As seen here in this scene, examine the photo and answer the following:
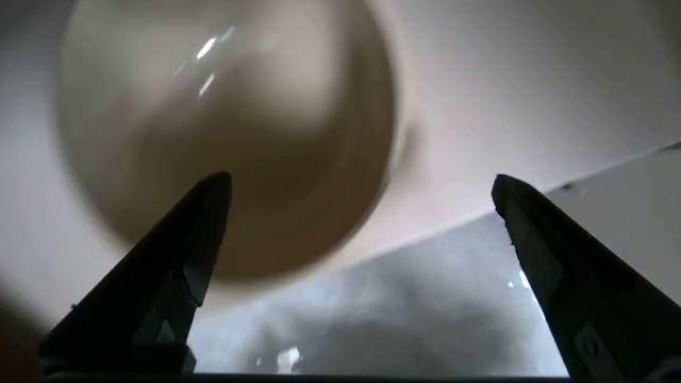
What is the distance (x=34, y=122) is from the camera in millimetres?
226

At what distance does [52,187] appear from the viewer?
228mm

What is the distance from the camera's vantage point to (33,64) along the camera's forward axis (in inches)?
8.72

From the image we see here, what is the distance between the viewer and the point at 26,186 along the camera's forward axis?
228mm

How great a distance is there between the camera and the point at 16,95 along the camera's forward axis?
0.743 feet
